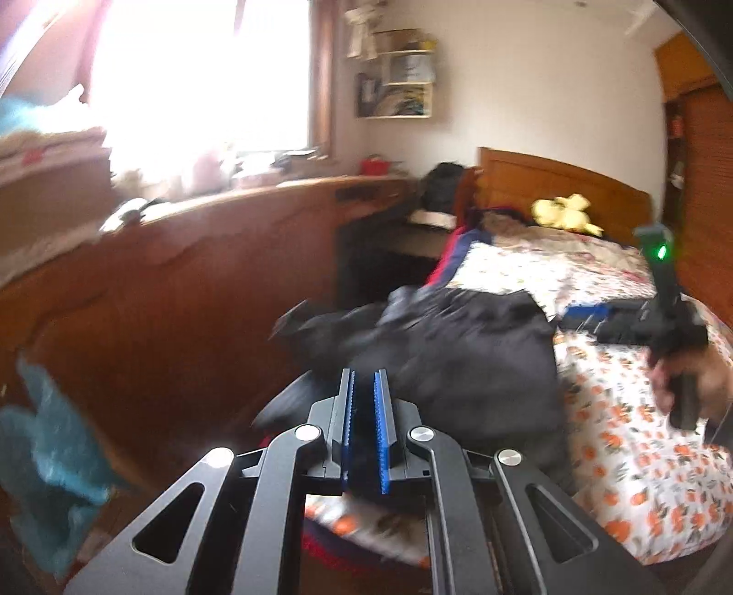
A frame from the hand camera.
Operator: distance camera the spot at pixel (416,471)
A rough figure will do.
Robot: 6 centimetres
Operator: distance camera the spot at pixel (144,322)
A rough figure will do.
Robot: 47 centimetres
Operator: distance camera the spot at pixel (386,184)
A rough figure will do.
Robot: 153 centimetres
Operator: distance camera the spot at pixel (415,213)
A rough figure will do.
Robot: 175 centimetres
